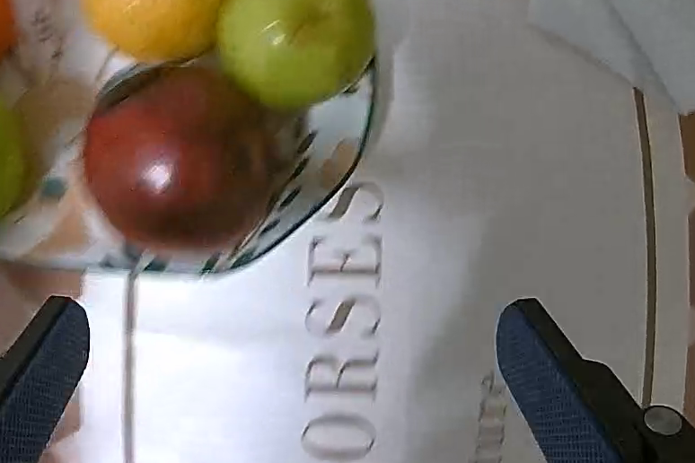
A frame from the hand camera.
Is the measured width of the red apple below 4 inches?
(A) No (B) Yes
B
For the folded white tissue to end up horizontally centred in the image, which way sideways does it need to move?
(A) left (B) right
A
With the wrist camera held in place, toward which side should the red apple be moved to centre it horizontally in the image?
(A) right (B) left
A
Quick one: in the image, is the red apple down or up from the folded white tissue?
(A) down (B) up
A
